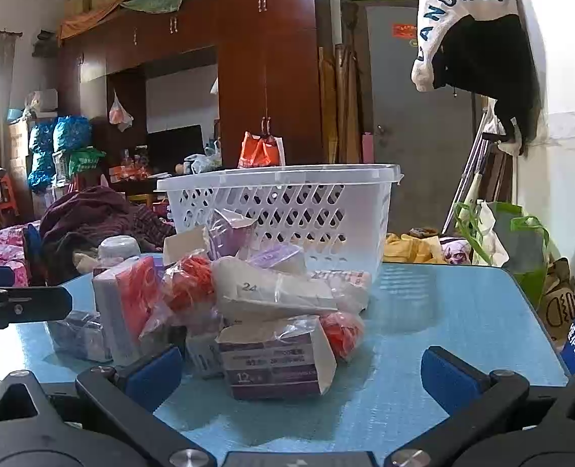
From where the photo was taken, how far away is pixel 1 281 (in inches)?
8.67

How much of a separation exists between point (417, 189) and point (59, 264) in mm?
2430

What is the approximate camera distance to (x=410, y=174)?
272.6cm

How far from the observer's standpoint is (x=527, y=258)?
0.744 metres

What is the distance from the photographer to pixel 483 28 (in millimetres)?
1141

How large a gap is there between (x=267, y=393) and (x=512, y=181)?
5.432ft

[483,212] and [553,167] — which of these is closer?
[483,212]

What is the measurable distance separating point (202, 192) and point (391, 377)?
0.287m

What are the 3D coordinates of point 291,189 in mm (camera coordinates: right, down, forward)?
(4, -44, 377)

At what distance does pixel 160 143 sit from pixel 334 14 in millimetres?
1897

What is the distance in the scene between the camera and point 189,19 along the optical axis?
2.642 m

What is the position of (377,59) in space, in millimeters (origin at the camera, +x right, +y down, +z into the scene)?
(669, -1331, 2611)

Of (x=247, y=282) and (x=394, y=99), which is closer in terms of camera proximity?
(x=247, y=282)

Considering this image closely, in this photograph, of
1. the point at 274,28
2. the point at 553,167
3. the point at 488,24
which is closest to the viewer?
the point at 553,167

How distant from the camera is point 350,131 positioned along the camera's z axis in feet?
9.188

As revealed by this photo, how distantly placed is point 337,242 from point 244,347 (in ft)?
0.650

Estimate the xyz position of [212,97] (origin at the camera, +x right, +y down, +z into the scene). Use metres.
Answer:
(-0.678, -1.227, 3.208)

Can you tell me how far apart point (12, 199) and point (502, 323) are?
3.936 meters

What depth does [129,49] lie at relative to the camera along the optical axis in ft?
9.415

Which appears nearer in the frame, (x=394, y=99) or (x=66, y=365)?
(x=66, y=365)

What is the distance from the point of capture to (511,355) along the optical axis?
235 mm

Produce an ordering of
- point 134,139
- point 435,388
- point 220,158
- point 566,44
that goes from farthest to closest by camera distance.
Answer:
point 134,139 → point 220,158 → point 566,44 → point 435,388

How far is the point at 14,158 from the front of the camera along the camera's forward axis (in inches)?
119.23
